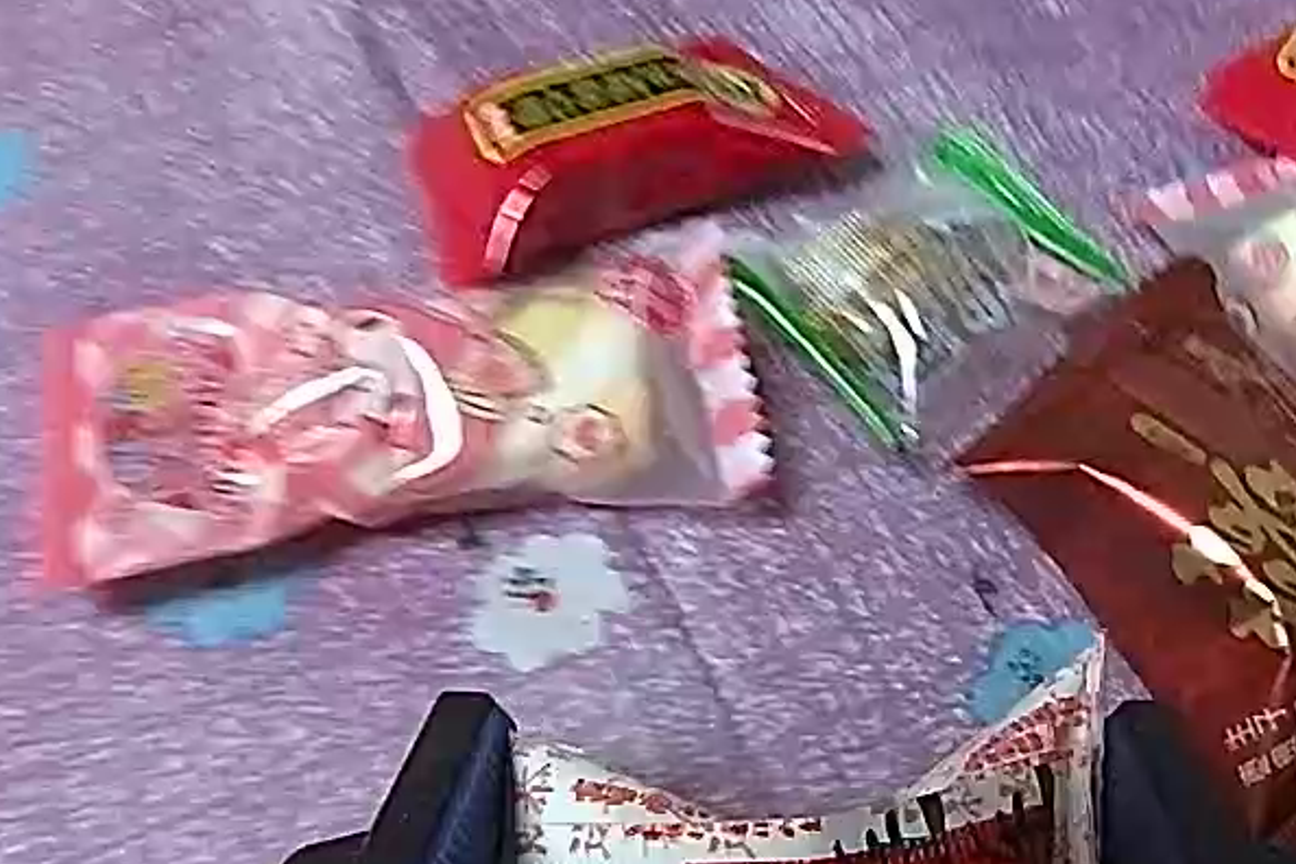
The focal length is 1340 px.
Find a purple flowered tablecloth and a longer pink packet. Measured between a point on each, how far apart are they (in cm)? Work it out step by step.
Purple flowered tablecloth: at (169, 5), depth ≈ 21.6 cm
Longer pink packet: at (387, 409), depth ≈ 15.8 cm
Difference in the image plane ≈ 9.5 cm
Depth difference = 21.6 - 15.8 = 5.8 cm
Straight-line distance = sqrt(difference in the image plane^2 + depth difference^2) = sqrt(9.5^2 + 5.8^2) = 11.1 cm
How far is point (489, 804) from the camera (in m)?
0.11
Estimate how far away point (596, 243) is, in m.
0.20
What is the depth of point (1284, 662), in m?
0.15
